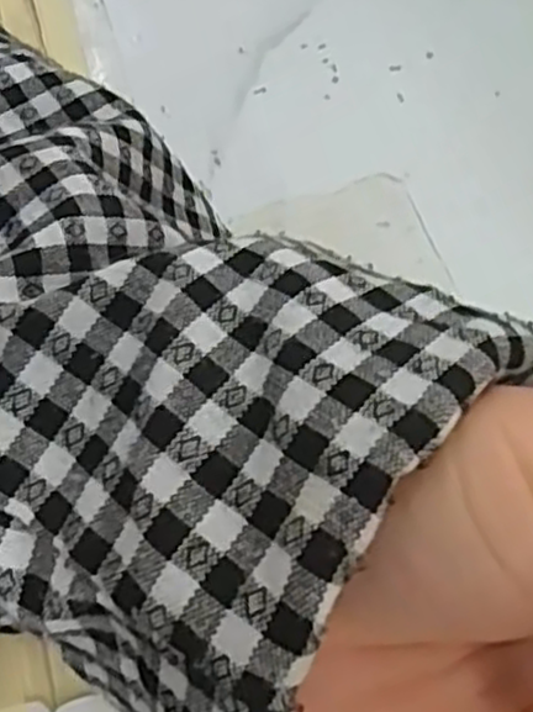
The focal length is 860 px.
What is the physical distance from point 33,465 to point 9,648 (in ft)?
0.302

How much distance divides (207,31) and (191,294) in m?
0.178

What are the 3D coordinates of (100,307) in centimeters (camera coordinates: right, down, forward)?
(-2.6, -0.8, 13.1)

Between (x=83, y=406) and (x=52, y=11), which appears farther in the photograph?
(x=52, y=11)

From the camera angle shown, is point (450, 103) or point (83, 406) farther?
point (450, 103)

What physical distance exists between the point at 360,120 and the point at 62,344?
0.171 metres

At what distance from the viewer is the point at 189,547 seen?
0.114 meters

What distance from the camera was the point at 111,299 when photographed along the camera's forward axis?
0.432 feet

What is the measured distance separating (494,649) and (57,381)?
0.278 ft

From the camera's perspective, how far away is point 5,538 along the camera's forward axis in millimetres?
129

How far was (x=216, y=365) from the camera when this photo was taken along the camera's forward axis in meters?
0.124

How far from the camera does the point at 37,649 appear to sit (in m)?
0.202

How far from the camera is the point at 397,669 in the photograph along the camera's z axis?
0.145 metres

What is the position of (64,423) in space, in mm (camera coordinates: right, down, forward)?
(-31, 10, 130)

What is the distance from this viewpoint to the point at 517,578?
11.4 cm

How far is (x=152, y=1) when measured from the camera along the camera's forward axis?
11.16 inches

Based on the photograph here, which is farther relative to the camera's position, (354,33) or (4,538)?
(354,33)

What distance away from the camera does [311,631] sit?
0.107m

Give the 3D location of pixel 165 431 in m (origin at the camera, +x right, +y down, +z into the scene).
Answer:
(-0.014, 0.010, 0.120)

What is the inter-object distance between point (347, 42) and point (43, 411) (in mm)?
199

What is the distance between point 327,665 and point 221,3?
22.0cm
